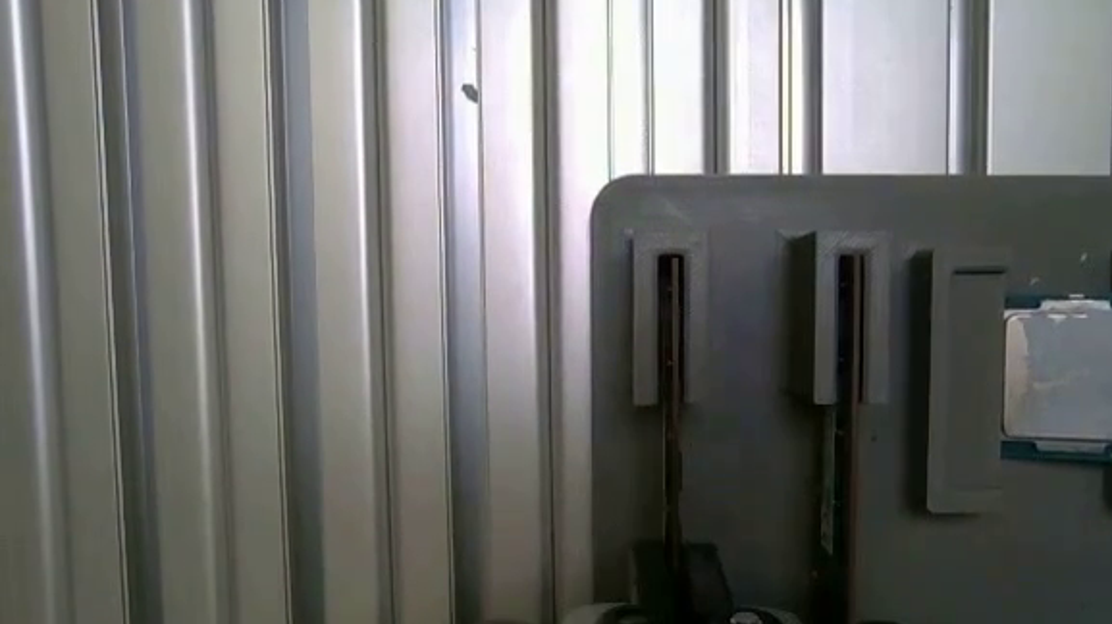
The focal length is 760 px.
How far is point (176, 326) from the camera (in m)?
0.179
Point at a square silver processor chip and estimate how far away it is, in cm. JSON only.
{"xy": [1085, 384], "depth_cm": 16.4}
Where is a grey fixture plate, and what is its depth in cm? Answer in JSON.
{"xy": [1085, 576], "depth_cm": 17.6}
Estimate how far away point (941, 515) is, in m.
0.174
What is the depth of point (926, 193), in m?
0.170
